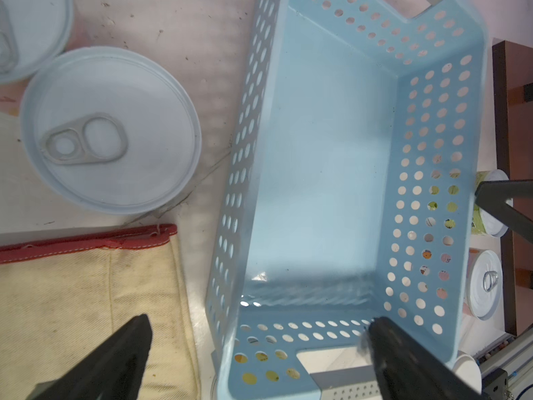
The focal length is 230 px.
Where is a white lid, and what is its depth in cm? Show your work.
Location: (107, 81)
Edge pixels: (77, 203), (143, 56)
Span in pixels = √((143 − 77)² + (203 − 56)²) = 161 px
Real span ≈ 7.3 cm
Depth = focal length × real span ÷ span in pixels = 230 × 7.3 ÷ 161 = 10.4 cm
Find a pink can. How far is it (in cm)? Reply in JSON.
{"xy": [3, 37], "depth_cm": 9.4}
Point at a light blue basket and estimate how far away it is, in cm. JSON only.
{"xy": [346, 222], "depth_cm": 25.0}
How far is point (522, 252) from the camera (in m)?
0.408
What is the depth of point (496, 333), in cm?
40.4
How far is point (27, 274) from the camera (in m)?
0.134
